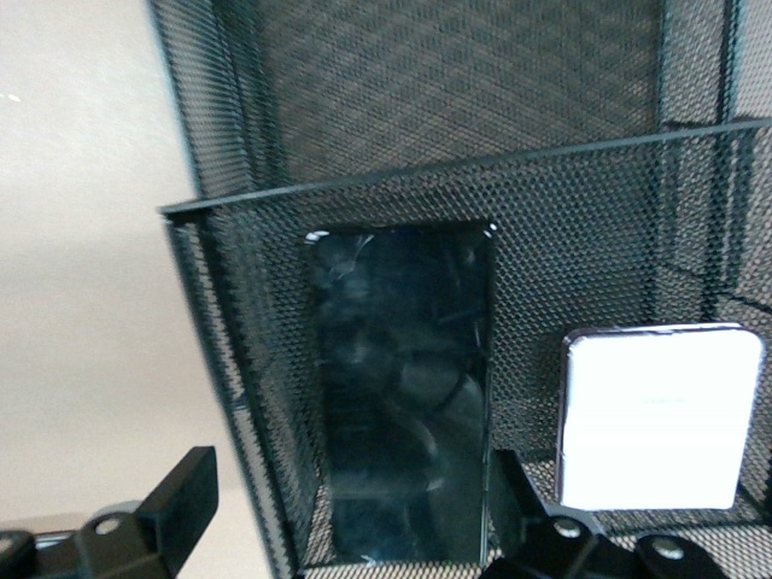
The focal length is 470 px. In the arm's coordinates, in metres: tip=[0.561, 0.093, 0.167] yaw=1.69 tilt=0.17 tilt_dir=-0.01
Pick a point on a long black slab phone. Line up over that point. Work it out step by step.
Long black slab phone: pixel (403, 410)
Going straight down, the gripper lands at: (364, 409)
Offset right in the picture ≈ 0.017 m
Offset up in the picture ≈ -0.001 m
Picture right, in the arm's axes = (cos(yaw), sin(yaw)) = (cos(1.69), sin(1.69)) = (-0.119, 0.993)
Picture up, in the arm's axes = (-sin(yaw), cos(yaw)) = (-0.993, -0.119)
Move = offset right * picture right + offset up * picture up = 0.017 * (-0.119, 0.993) + (-0.001) * (-0.993, -0.119) = (-0.001, 0.017) m
Target = tip + move = (0.561, 0.093) + (-0.001, 0.017) = (0.560, 0.110) m
Distance to move = sqrt((-0.001)^2 + 0.017^2) = 0.017 m
Lined up to begin with (within 0.02 m)? 0.017 < 0.02, so yes
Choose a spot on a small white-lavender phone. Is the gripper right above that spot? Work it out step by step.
Small white-lavender phone: pixel (658, 415)
Going straight down, the gripper lands at: (364, 409)
Offset right in the picture ≈ 0.121 m
Offset up in the picture ≈ -0.001 m
Picture right, in the arm's axes = (cos(yaw), sin(yaw)) = (cos(1.69), sin(1.69)) = (-0.119, 0.993)
Picture up, in the arm's axes = (-sin(yaw), cos(yaw)) = (-0.993, -0.119)
Move = offset right * picture right + offset up * picture up = 0.121 * (-0.119, 0.993) + (-0.001) * (-0.993, -0.119) = (-0.013, 0.120) m
Target = tip + move = (0.561, 0.093) + (-0.013, 0.120) = (0.548, 0.213) m
Distance to move = sqrt((-0.013)^2 + 0.120^2) = 0.121 m
Lined up (within 0.02 m)? 0.121 >= 0.02, so no
